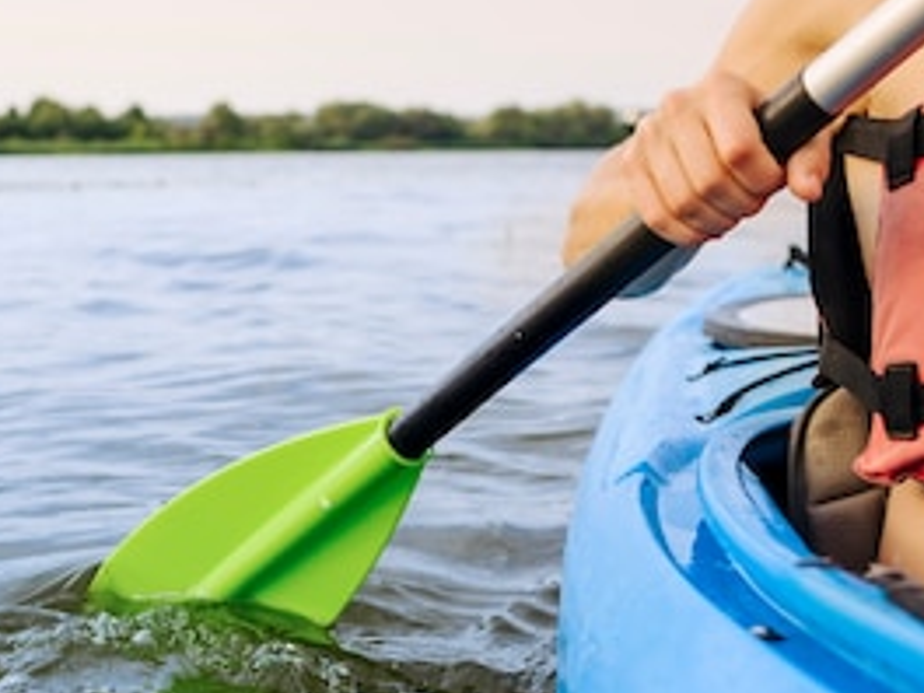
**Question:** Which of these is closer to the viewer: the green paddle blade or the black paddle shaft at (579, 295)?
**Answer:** black paddle shaft

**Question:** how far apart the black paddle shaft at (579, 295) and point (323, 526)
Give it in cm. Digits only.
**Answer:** 30.2

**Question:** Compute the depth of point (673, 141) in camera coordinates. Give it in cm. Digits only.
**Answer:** 62.9

